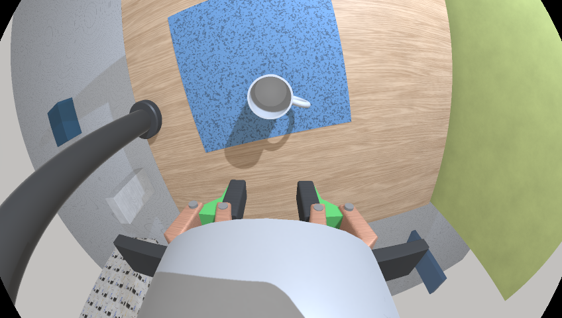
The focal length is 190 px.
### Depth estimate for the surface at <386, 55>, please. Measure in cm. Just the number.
32.2

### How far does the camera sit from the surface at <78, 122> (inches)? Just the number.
42.6

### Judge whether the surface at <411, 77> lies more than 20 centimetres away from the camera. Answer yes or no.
Yes.

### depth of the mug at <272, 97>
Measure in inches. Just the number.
14.0

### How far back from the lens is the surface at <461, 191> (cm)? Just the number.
38.4

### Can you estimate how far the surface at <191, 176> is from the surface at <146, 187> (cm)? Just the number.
132.5

